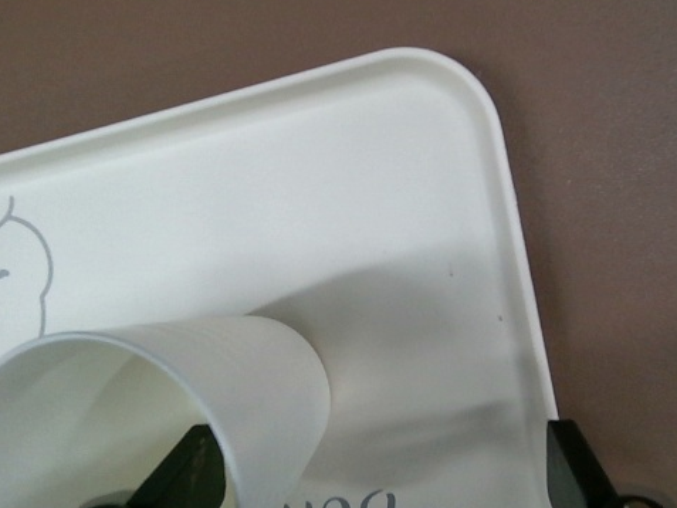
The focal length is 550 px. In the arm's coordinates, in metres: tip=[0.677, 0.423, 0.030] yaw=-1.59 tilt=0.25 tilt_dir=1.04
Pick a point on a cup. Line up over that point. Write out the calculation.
Cup: pixel (78, 413)
Going straight down, the gripper lands at: (399, 411)
Gap right in the image ≈ -0.080 m
Gap up in the image ≈ 0.009 m
Image right, in the arm's axes = (cos(yaw), sin(yaw)) = (cos(-1.59), sin(-1.59)) = (-0.019, -1.000)
Image up, in the arm's axes = (-sin(yaw), cos(yaw)) = (1.000, -0.019)
Move = gap right × image right + gap up × image up = -0.080 × (-0.019, -1.000) + 0.009 × (1.000, -0.019) = (0.011, 0.080) m
Target = tip + move = (0.677, 0.423) + (0.011, 0.080) = (0.688, 0.503) m
Length of the move = √(0.011² + 0.080²) = 0.081 m
Lined up already (within 0.02 m)? 0.081 ≥ 0.02, so no
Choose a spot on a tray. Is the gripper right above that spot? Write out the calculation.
Tray: pixel (334, 200)
Going straight down, the gripper lands at: (399, 411)
Gap right in the image ≈ -0.020 m
Gap up in the image ≈ 0.070 m
Image right, in the arm's axes = (cos(yaw), sin(yaw)) = (cos(-1.59), sin(-1.59)) = (-0.019, -1.000)
Image up, in the arm's axes = (-sin(yaw), cos(yaw)) = (1.000, -0.019)
Move = gap right × image right + gap up × image up = -0.020 × (-0.019, -1.000) + 0.070 × (1.000, -0.019) = (0.070, 0.019) m
Target = tip + move = (0.677, 0.423) + (0.070, 0.019) = (0.747, 0.442) m
Length of the move = √(0.070² + 0.019²) = 0.073 m
Lined up (within 0.02 m)? 0.073 ≥ 0.02, so no
